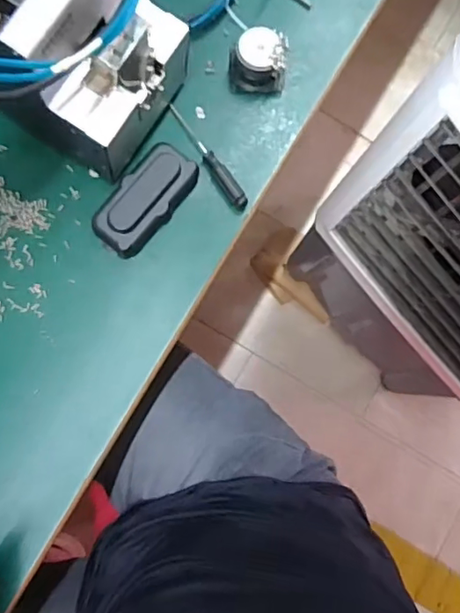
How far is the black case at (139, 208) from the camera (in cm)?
50.3
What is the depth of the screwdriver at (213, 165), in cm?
50.8
